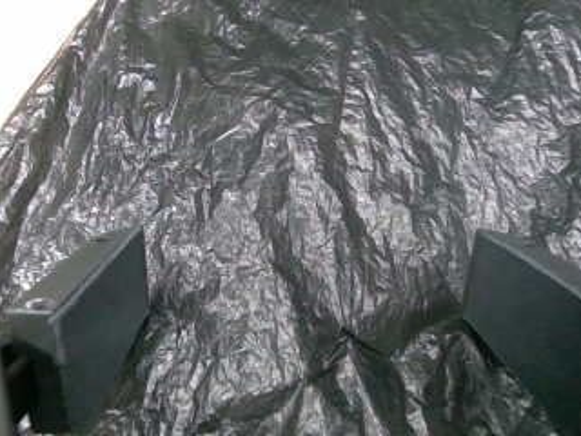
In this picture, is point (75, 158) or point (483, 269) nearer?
point (483, 269)

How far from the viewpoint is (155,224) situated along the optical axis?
12.6 centimetres

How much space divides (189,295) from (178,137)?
5.8cm

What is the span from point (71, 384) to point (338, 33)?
154 millimetres

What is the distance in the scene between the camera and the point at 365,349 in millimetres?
113

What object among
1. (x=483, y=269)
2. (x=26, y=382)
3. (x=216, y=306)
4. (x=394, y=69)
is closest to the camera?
(x=26, y=382)

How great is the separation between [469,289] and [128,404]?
0.284 feet

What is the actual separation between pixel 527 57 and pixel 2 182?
19.8cm

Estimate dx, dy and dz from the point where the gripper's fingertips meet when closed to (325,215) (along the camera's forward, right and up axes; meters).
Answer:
(0.016, 0.009, 0.007)

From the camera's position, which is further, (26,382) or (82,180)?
(82,180)

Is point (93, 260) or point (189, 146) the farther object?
point (189, 146)

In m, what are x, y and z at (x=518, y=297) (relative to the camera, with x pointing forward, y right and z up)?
(0.076, 0.042, -0.015)

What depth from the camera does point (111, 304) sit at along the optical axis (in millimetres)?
75

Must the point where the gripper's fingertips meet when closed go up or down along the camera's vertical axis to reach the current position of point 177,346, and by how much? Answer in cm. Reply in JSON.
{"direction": "down", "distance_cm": 2.8}

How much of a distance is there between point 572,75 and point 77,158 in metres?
0.185

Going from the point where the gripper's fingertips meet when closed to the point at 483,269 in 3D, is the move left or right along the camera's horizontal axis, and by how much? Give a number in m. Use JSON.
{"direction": "right", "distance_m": 0.039}

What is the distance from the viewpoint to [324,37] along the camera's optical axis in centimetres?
16.2

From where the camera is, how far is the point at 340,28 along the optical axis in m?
0.164

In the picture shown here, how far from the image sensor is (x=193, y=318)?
11.3 centimetres

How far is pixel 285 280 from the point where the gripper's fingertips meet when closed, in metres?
0.015

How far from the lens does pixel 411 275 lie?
0.122 m

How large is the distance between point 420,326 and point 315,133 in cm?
7.3

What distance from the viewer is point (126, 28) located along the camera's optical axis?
0.514ft

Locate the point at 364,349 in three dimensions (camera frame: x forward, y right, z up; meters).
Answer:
(0.113, 0.021, -0.037)

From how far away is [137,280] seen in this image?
0.089 meters

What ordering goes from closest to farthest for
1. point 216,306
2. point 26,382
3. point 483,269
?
1. point 26,382
2. point 483,269
3. point 216,306

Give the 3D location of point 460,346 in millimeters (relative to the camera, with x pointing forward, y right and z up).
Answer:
(105, 44, -33)
